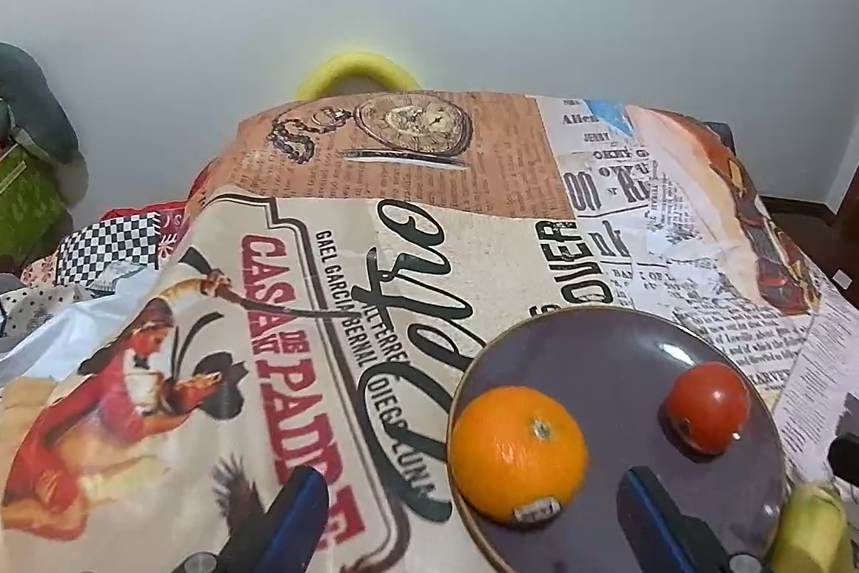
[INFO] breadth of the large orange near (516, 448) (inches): 2.4
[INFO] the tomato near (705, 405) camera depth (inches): 8.5
